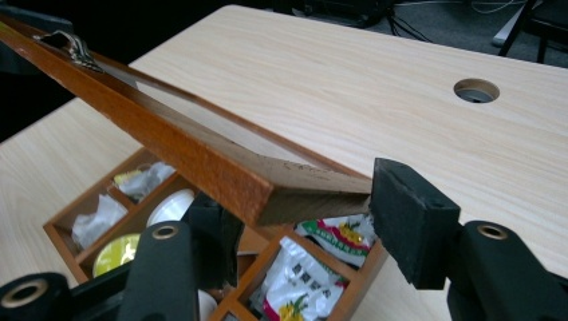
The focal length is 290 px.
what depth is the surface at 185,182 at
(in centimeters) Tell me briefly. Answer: The range from the camera to the surface at 185,182 is 28.5 cm.
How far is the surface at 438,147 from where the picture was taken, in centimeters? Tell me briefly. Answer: The distance between the lens and the surface at 438,147 is 31.2 cm.
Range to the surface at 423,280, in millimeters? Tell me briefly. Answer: Along the camera's viewing axis, the surface at 423,280 is 73 mm out.
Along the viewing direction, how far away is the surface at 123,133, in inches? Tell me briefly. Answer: The surface at 123,133 appears at a camera distance of 16.5 in.
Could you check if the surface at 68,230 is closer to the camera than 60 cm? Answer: Yes.
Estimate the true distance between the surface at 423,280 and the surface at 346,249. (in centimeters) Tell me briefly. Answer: Measured point to point, the surface at 423,280 and the surface at 346,249 are 14.1 cm apart.
